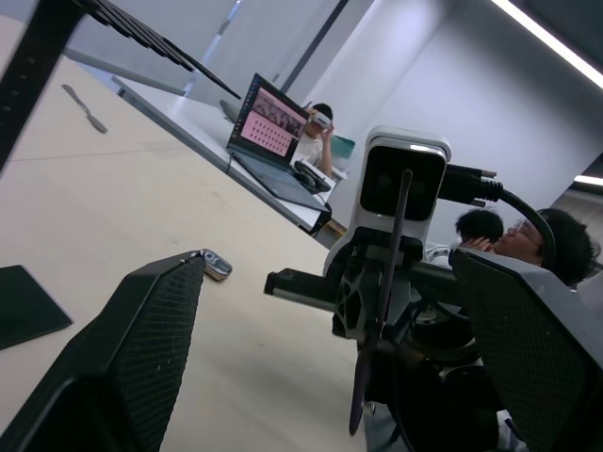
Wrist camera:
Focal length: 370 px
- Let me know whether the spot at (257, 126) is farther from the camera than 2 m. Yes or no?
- No.
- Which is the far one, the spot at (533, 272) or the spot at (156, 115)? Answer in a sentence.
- Of the spot at (533, 272) and the spot at (156, 115), the one farther from the camera is the spot at (156, 115).
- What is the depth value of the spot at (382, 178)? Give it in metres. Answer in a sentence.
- The camera sees the spot at (382, 178) at a depth of 0.203 m.
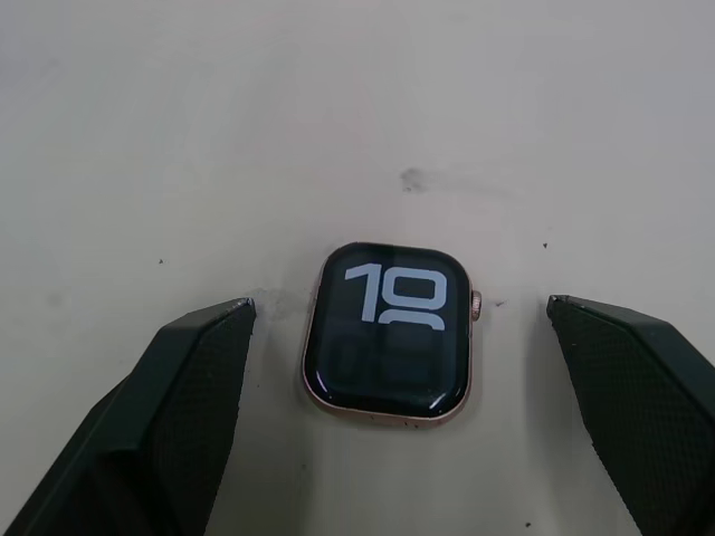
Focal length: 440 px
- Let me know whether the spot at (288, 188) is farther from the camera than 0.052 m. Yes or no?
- Yes.
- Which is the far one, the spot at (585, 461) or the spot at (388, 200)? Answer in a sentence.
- Of the spot at (585, 461) and the spot at (388, 200), the one farther from the camera is the spot at (388, 200).
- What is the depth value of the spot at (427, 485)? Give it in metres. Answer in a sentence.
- The camera sees the spot at (427, 485) at a depth of 0.084 m.
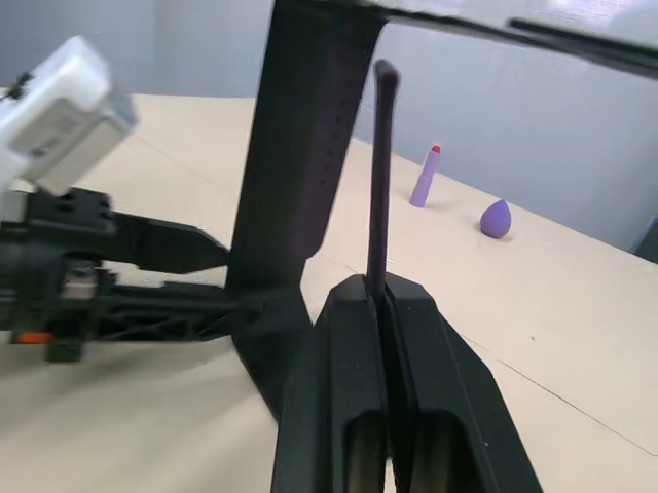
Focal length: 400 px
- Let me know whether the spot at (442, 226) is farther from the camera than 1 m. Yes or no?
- No.
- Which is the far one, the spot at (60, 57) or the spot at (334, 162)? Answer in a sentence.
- Of the spot at (60, 57) and the spot at (334, 162), the one farther from the camera is the spot at (334, 162).
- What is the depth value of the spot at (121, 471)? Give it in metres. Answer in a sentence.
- The camera sees the spot at (121, 471) at a depth of 0.145 m.
